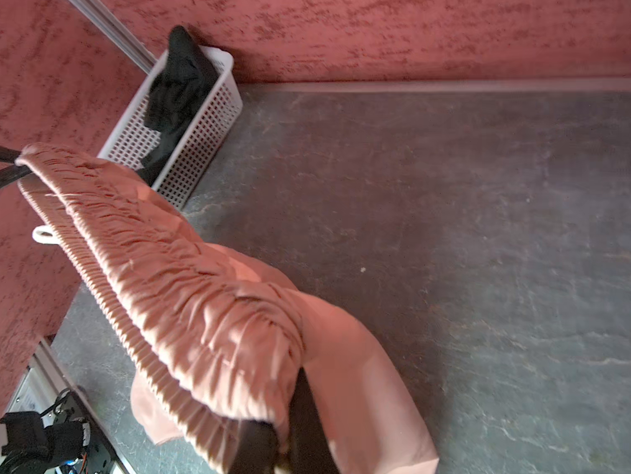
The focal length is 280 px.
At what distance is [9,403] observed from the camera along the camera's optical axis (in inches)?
24.32

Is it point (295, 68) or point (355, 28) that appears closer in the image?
point (355, 28)

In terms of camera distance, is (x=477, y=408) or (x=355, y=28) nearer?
(x=477, y=408)

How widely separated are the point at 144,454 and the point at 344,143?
59.5 cm

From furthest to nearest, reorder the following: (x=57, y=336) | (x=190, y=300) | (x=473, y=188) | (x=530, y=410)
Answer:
(x=57, y=336) → (x=473, y=188) → (x=530, y=410) → (x=190, y=300)

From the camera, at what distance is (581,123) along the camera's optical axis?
378 mm

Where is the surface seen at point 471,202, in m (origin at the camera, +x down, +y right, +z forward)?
(-0.044, 0.198, 0.394)

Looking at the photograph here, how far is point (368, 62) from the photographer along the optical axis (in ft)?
1.599

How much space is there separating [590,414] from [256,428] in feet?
1.226

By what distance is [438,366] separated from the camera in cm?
35.5

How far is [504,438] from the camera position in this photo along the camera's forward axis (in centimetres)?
32.0

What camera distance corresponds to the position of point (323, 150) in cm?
50.1

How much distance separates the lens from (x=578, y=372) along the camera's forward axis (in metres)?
0.317

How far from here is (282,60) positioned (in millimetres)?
549

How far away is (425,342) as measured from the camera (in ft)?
1.203

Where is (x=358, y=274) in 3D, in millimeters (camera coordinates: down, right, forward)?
(48, 59, 417)

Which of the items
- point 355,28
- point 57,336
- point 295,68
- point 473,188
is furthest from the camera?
point 57,336

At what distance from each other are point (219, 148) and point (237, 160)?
6.8cm

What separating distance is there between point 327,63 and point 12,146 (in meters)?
0.676

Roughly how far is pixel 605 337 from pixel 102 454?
28.71 inches

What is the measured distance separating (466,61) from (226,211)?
1.479 ft

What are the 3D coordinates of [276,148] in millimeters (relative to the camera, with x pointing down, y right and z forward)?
(-164, -80, 542)

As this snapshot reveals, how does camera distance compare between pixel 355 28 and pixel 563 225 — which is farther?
pixel 355 28
